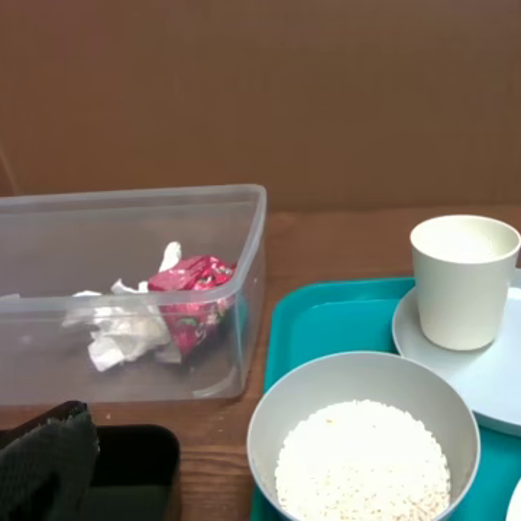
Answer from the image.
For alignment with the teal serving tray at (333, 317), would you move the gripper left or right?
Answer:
Measured against the claw, the teal serving tray at (333, 317) lies right.
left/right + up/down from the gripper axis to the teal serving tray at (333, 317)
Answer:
To line the gripper up with the teal serving tray at (333, 317) in its own frame, it should move 0.012 m right and 0.153 m down.
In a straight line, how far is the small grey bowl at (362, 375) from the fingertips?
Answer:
The small grey bowl at (362, 375) lies roughly 0.210 m from the fingertips.
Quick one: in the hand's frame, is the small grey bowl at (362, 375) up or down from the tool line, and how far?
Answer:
The up/down offset of the small grey bowl at (362, 375) from the tool axis, in the gripper frame, is 0.125 m down.
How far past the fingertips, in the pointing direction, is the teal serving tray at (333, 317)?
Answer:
The remaining forward travel before the fingers are even with the teal serving tray at (333, 317) is 0.277 m.
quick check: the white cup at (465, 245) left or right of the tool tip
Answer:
Horizontally, the white cup at (465, 245) is offset from the gripper to the right.
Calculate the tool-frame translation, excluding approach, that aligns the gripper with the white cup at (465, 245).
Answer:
To center the white cup at (465, 245) on the tool axis, the gripper moves 0.112 m right and 0.076 m down.
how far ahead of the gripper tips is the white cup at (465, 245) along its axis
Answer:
In the pointing direction, the distance still to close between the jaws and the white cup at (465, 245) is 0.260 m.
